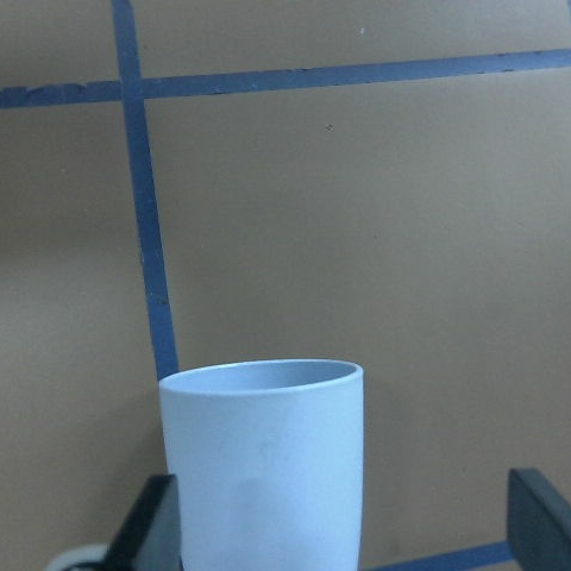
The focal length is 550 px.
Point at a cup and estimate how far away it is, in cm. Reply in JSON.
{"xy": [263, 434], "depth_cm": 17.7}
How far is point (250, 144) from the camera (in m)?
0.266
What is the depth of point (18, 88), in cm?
25.3
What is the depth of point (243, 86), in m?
0.268
